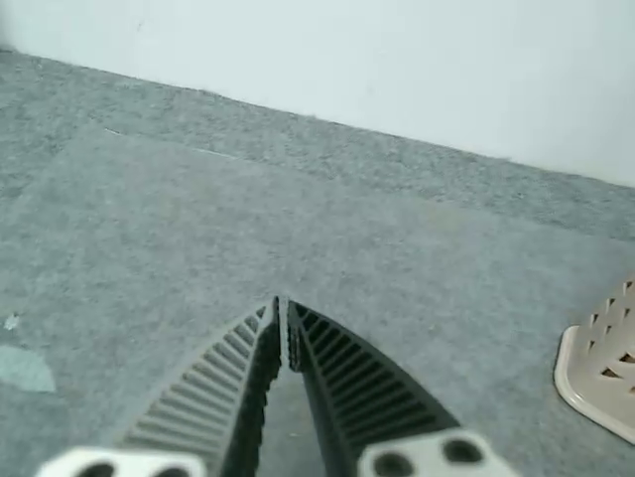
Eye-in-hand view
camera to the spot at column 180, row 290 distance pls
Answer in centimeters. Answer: 27.0 cm
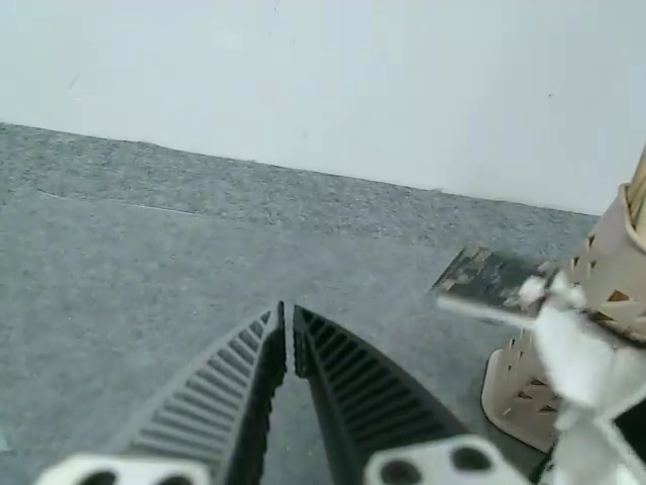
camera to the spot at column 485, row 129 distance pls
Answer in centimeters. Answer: 48.9 cm
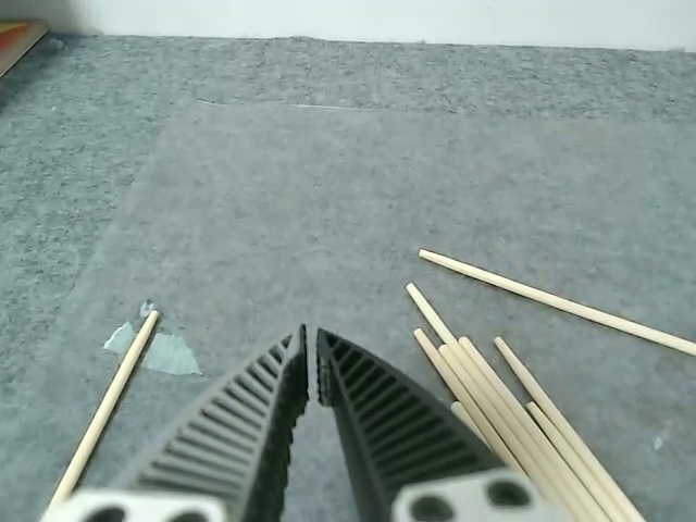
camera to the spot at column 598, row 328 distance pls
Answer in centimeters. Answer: 24.8 cm
